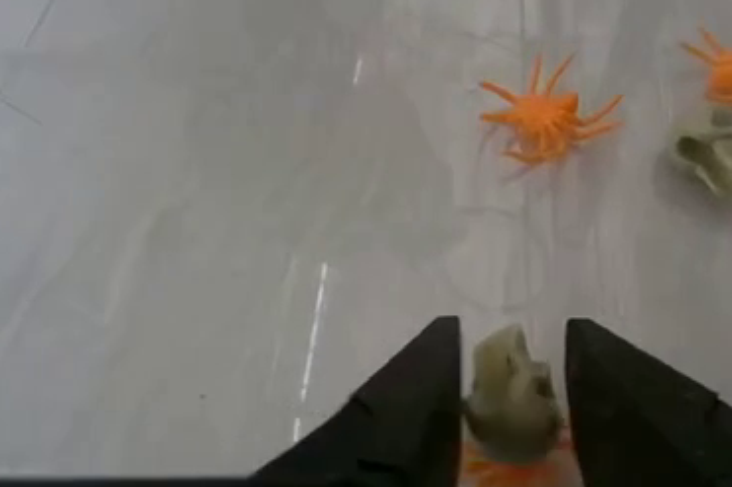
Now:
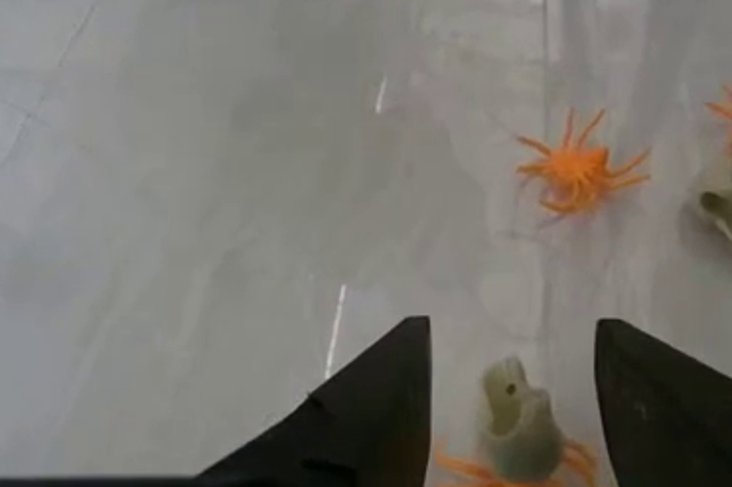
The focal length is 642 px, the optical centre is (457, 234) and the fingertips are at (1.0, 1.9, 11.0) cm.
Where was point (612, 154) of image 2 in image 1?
[582, 101]
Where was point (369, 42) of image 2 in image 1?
[333, 4]
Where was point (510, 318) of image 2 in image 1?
[473, 283]
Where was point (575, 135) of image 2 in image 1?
[542, 80]
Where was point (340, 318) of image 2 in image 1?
[321, 299]
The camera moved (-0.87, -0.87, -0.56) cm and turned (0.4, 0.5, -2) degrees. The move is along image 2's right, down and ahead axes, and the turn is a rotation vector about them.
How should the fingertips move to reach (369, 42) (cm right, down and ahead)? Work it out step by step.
Same point in image 1: (333, 4)
Lens distortion: small
Without the rotation = (333, 4) rotated by (-0.4, -0.5, 2) degrees = (336, 4)
Parallax in y = 4 - 42 = -38 px
Pixels from centre = 4 - 234 = -230 px
Depth = (focal length * move down - pixels from centre * move ahead) / parallax = (642 * (-0.87) - (-230) * (-0.56)) / (-38) = (-558.54 - 128.8) / (-38) = -687.34 / (-38) = 18.1 cm
Right of the camera = (x - centre x) * depth / focal length = (369 - 457) * 18.1 / 642 = -2.5 cm
Down from the camera = (y - centre y) * depth / focal length = (42 - 234) * 18.1 / 642 = -5.4 cm
From the fingertips = (right, down, depth) - fingertips = (-2.5, -5.4, 18.1) - (1.0, 1.9, 11.0) = (-3.5, -7.3, 7.1) cm
Would the fingertips close on that exact spot? no
